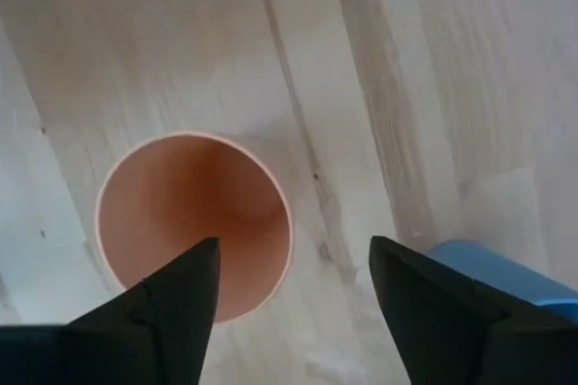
Q: What is the two-direction offset between the gripper axis and the blue cup at <464, 256> (centimetres)?
A: Right 11.5 cm, down 5.5 cm.
Q: Along the gripper's forward direction, how far do the fingertips have left to the blue cup at <464, 256> (centimetres)?
A: Approximately 9.5 cm.
Q: fingers to the orange cup at <193, 187> how far
[centimetres]
A: Approximately 12.0 cm.
